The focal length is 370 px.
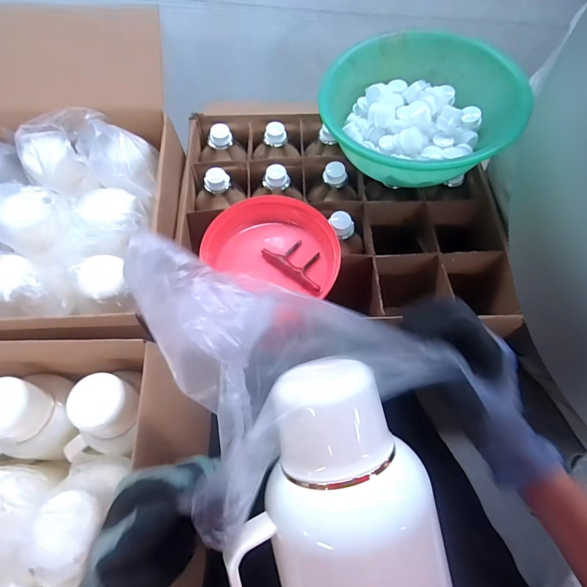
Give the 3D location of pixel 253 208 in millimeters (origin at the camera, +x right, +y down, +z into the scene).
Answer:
(-70, -149, 642)

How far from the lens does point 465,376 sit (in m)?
0.285

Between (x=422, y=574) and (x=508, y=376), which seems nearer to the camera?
(x=422, y=574)

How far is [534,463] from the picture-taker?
0.286m

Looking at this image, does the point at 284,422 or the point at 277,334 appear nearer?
the point at 284,422

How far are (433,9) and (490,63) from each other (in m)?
0.985

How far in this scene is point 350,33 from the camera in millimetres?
1464

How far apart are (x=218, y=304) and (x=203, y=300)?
0.035ft

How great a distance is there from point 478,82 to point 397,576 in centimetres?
79.4

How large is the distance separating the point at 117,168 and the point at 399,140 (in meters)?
0.497

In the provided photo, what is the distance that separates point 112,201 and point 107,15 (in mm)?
836

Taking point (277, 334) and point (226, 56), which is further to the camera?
point (226, 56)

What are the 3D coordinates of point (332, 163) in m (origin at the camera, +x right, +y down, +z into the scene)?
(0.076, -0.256, 0.719)

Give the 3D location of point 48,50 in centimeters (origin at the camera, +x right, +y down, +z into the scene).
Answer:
(-68.6, -67.9, 102.2)

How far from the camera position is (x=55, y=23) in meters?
1.009

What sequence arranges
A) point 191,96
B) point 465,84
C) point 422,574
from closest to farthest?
point 422,574, point 465,84, point 191,96

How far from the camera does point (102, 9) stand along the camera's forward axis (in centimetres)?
105.2

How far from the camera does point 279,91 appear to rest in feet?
4.558

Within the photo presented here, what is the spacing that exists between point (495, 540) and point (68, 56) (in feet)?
4.735

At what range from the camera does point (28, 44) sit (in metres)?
0.990

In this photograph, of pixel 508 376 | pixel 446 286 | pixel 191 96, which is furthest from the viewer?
pixel 191 96

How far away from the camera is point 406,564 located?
256mm

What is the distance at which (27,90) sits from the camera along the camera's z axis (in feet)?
3.370
